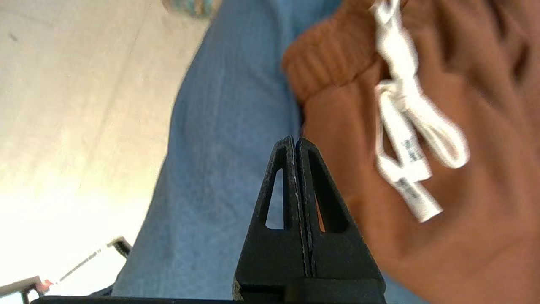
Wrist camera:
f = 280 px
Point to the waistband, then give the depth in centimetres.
x=333, y=63, 17.5 cm

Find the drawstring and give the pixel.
x=405, y=126

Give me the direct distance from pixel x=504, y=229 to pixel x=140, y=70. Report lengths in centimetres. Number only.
92.2

